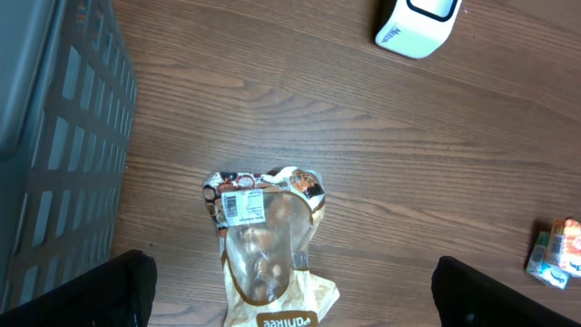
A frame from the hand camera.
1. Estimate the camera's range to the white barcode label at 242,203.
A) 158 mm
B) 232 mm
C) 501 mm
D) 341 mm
D) 341 mm
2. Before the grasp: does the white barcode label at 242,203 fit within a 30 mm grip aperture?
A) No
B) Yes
A) No
